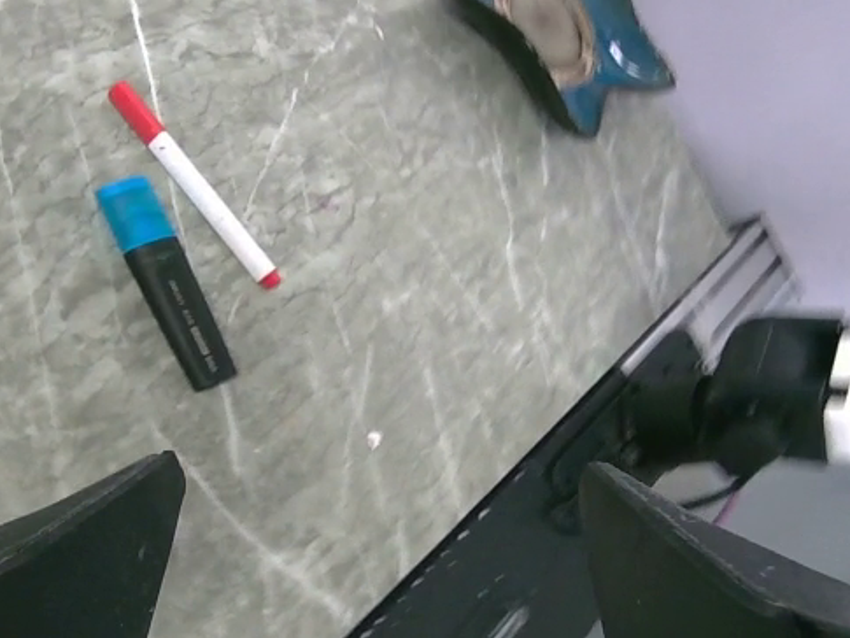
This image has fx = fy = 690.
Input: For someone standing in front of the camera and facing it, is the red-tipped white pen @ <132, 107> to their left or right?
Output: right
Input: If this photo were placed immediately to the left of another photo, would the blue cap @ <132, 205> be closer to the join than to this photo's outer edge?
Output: no
